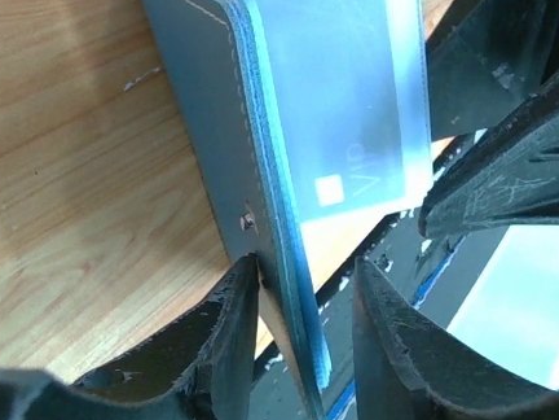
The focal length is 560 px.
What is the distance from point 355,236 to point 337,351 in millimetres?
57

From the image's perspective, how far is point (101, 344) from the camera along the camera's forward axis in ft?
0.525

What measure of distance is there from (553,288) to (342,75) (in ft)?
1.980

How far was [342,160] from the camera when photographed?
14.9cm

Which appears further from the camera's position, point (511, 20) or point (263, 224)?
point (511, 20)

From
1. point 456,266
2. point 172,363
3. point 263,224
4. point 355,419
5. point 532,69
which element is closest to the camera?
point 172,363

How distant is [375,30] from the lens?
0.134 m

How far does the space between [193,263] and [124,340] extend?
0.102 ft

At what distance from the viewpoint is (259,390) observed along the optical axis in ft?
0.742

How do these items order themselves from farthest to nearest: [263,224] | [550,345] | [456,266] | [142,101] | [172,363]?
[550,345] → [456,266] → [142,101] → [263,224] → [172,363]

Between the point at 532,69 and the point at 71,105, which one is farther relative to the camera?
the point at 532,69

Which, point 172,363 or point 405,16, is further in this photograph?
point 405,16

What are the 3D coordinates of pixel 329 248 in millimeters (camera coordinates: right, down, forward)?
(22, 16, 242)

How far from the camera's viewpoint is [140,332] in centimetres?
17.0

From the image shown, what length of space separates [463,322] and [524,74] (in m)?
0.253

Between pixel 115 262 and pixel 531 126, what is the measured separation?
118 millimetres

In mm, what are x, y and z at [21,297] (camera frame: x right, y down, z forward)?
(-62, 21, 139)

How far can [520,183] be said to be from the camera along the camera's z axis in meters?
0.156

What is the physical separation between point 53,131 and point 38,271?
34 millimetres

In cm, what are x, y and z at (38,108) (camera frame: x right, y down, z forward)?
(-5.5, -2.3, 13.1)

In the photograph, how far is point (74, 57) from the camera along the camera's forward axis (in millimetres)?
135

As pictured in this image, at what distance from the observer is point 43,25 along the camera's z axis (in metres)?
0.128

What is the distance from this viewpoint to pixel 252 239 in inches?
5.53
